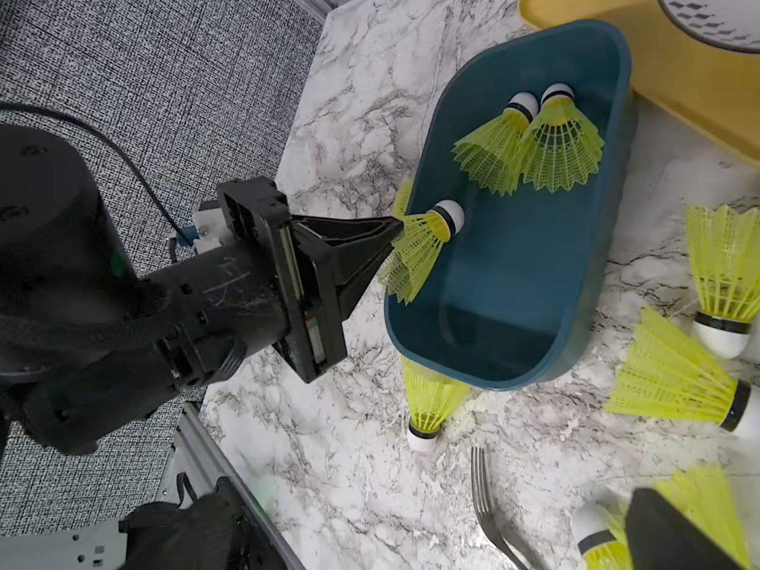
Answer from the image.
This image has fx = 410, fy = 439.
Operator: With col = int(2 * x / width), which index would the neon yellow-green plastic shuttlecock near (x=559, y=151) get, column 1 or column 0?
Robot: column 1
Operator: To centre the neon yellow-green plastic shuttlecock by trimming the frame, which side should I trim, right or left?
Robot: left
